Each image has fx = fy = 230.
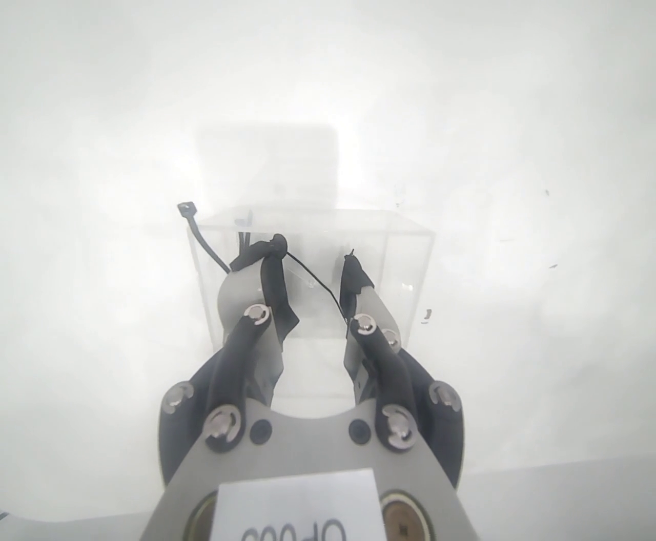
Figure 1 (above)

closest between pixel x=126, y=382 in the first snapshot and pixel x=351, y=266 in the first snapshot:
pixel x=351, y=266 in the first snapshot
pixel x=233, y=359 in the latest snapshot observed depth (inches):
3.0
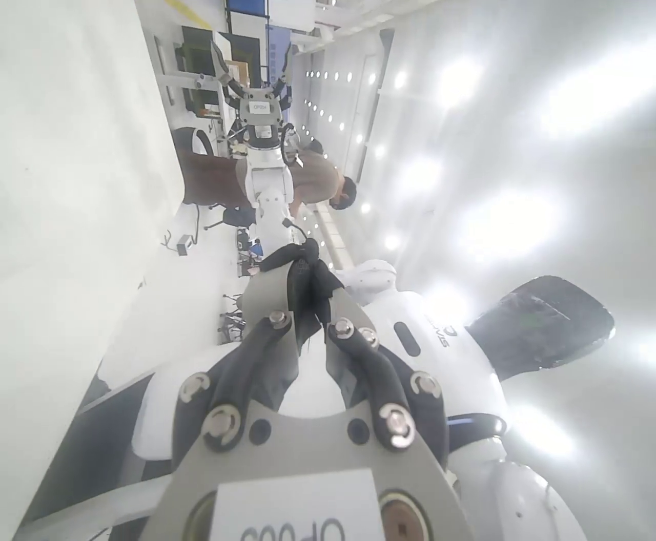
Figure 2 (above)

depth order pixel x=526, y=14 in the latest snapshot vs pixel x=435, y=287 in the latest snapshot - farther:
pixel x=435, y=287 in the latest snapshot
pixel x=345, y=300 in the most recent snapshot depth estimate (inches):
4.3
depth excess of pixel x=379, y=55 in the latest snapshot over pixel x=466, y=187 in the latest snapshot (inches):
44.7
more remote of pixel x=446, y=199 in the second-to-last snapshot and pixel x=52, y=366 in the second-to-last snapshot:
pixel x=52, y=366 in the second-to-last snapshot
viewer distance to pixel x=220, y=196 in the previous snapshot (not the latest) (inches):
4.9
